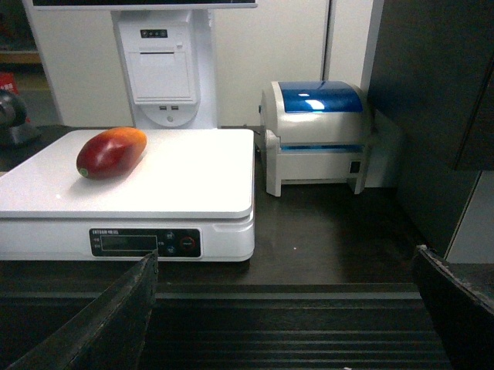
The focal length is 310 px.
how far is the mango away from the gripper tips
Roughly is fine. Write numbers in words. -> Thirty-five centimetres.
